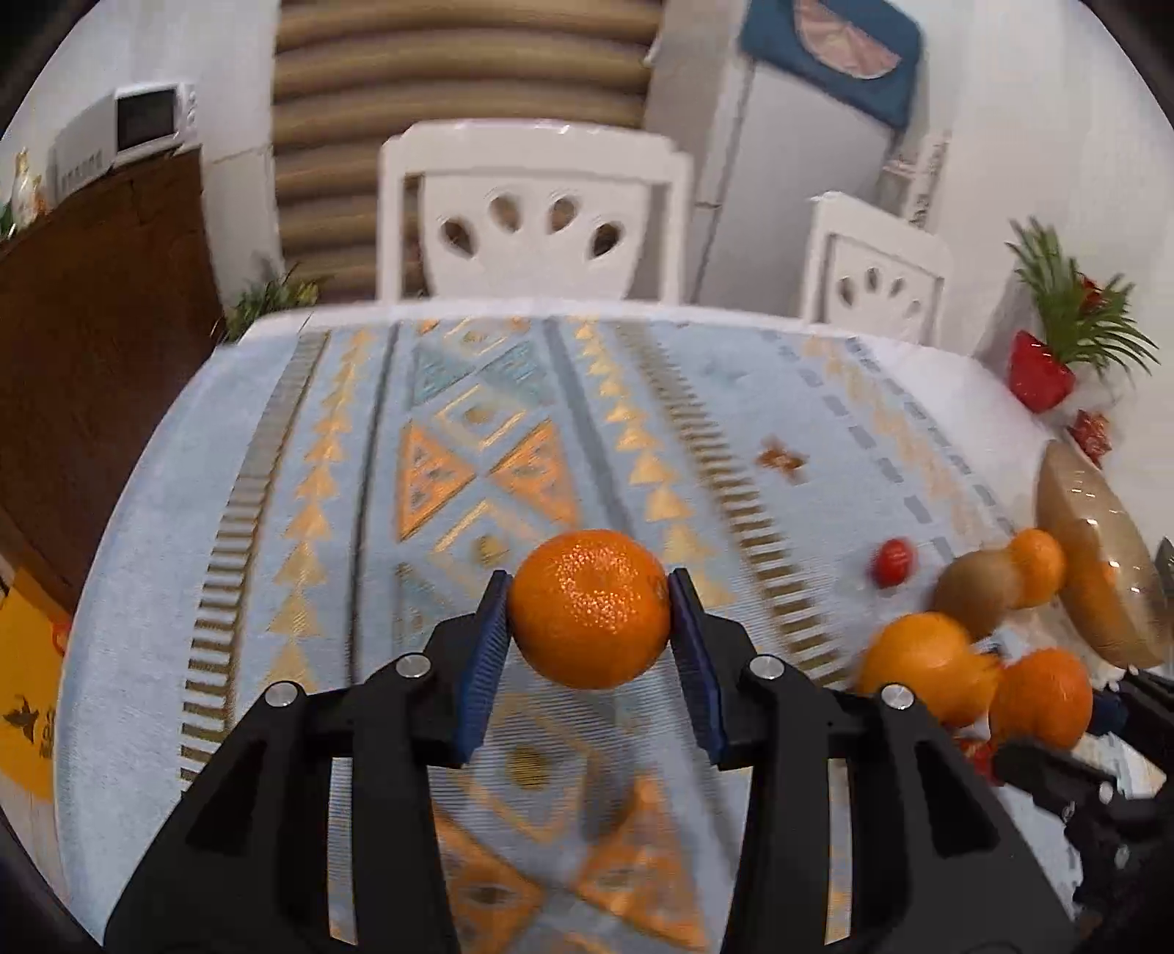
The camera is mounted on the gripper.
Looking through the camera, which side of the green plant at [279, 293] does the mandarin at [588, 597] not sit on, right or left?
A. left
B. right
A
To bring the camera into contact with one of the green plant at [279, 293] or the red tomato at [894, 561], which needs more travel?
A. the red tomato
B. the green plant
B
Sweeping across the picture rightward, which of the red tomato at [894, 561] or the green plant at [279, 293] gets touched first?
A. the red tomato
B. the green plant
B
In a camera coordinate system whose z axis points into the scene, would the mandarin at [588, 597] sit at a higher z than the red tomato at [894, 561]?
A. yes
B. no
B
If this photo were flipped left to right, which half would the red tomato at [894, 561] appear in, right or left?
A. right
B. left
B
